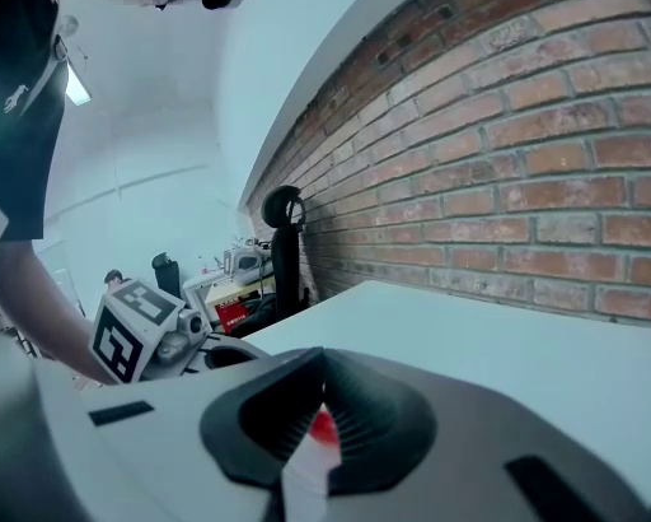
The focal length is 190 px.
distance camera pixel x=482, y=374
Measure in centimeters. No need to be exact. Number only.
19
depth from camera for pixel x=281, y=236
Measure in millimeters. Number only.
622
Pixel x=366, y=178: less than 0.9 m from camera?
Yes.
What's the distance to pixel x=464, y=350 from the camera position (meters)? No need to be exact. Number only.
0.25
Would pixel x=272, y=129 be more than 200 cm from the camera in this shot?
No.
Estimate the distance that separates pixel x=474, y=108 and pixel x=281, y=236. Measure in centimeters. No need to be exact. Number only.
59
